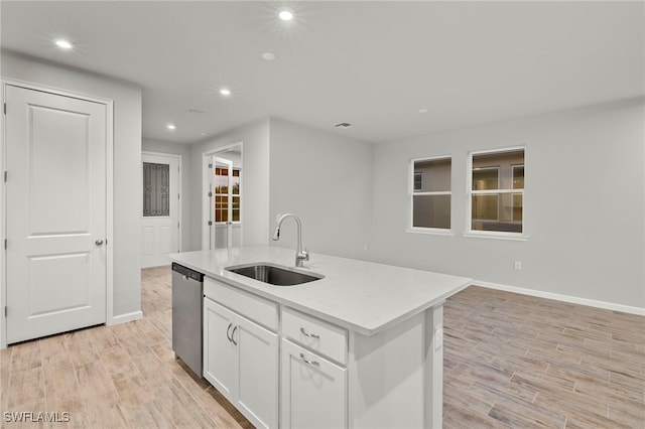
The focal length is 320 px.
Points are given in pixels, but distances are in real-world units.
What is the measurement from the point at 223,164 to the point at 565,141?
5619mm

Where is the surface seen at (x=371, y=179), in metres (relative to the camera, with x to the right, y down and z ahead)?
(1.00, -0.71, 6.43)

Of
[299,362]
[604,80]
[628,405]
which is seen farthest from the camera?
[604,80]

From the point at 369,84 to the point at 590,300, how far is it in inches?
156

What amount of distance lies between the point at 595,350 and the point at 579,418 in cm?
125

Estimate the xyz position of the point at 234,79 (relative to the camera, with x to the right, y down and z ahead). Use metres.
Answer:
(-0.91, -1.40, 3.25)

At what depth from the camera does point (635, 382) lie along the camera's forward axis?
231 centimetres

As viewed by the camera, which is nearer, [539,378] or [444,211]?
[539,378]

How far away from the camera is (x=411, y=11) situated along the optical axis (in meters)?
2.12

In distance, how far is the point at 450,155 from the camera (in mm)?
5352

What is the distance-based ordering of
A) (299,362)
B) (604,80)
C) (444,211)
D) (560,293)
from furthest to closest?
(444,211)
(560,293)
(604,80)
(299,362)

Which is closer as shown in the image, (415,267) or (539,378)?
(539,378)

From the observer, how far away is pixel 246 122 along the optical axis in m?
4.85

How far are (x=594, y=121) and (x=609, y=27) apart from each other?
7.37 ft

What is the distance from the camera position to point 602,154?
4.02 m

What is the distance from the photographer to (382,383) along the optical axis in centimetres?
131

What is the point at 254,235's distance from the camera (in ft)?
15.5

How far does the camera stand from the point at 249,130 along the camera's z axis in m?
4.88

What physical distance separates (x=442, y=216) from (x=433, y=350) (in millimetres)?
4654

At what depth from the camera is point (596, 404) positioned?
2.05 m

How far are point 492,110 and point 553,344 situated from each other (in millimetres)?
2923

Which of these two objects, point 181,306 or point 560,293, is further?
point 560,293

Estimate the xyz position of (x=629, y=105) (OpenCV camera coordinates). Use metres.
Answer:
(3.72, -1.32, 3.81)
